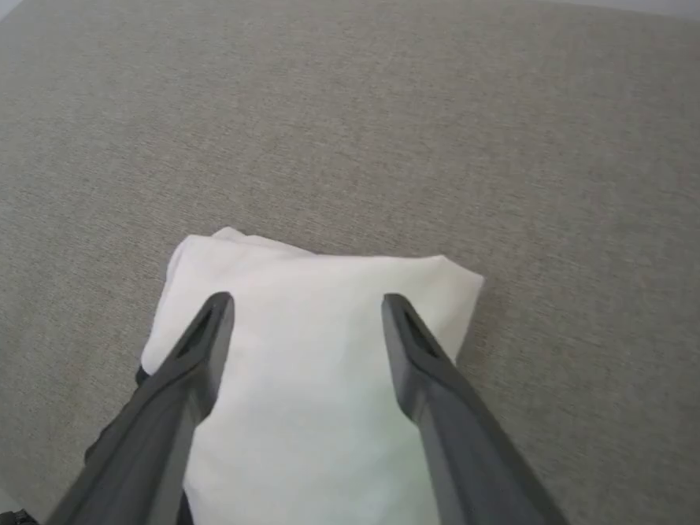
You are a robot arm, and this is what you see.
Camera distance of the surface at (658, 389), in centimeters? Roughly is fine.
Approx. 19 cm
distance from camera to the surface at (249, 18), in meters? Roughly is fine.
Approx. 0.34 m
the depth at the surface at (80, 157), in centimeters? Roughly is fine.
Approx. 28 cm
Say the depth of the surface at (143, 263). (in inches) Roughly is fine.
Approx. 9 in
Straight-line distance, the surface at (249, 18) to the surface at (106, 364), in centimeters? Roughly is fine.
Approx. 32 cm
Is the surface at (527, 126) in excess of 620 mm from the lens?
Nope
